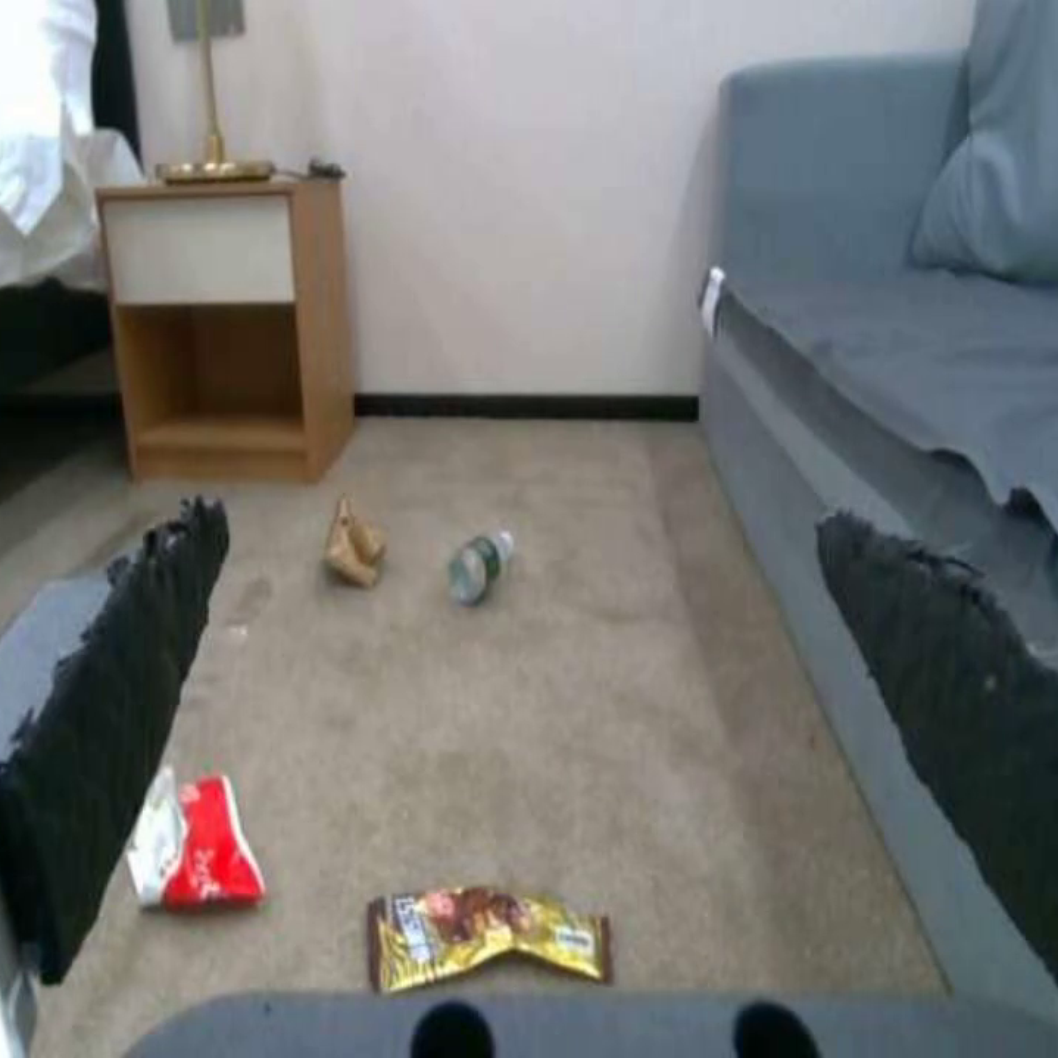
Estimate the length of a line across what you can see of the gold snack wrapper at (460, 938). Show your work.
Real size ≈ 20.6 cm
Endpoints: (367, 942), (610, 932)
Apparent size = √((610 - 367)² + (942 - 932)²) = 243 px
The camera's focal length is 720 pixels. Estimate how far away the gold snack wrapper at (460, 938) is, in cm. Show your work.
Depth = focal length · real size / apparent size = 720 · 20.6 / 243 = 61.0 cm
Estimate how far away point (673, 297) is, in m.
1.648
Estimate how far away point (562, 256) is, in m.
1.659
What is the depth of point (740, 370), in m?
1.158
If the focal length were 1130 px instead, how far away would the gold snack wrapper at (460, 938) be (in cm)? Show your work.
Depth = focal length · real size / apparent size = 1130 · 20.6 / 243 = 95.8 cm
